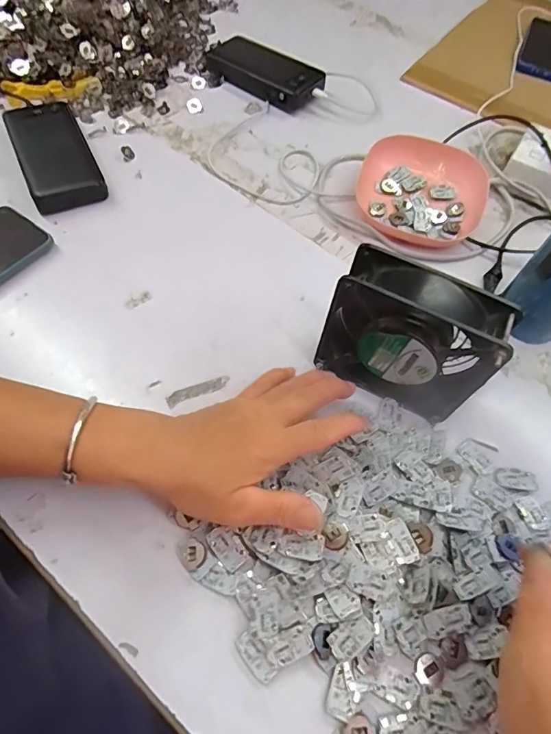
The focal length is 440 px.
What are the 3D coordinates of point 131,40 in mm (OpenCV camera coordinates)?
(-195, -443, 592)

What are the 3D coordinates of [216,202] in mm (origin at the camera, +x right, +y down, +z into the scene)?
(-65, -181, 480)

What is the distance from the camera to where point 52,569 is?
0.975 ft

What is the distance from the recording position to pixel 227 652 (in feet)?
0.920

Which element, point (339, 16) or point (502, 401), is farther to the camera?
point (339, 16)

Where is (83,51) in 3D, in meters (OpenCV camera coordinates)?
(-0.246, -0.405, 0.561)

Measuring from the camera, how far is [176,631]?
28.4cm

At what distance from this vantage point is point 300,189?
19.88 inches

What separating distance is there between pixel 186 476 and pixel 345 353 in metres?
0.166

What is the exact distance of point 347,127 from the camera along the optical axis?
0.576 meters

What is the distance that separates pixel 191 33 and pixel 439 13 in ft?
1.446

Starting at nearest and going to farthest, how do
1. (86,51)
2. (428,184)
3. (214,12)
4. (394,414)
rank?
1. (394,414)
2. (428,184)
3. (86,51)
4. (214,12)

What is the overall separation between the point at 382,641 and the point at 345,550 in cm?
5.8

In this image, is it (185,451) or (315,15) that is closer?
(185,451)

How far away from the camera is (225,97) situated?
1.927 ft

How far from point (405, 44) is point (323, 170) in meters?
0.371

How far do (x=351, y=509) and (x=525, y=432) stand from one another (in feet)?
0.596

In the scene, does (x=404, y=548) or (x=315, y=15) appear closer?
(x=404, y=548)

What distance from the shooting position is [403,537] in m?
0.305

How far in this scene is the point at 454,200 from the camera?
1.619 ft

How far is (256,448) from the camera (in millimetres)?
290

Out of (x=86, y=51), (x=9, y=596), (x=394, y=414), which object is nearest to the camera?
(x=9, y=596)

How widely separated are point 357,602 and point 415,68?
0.727 metres
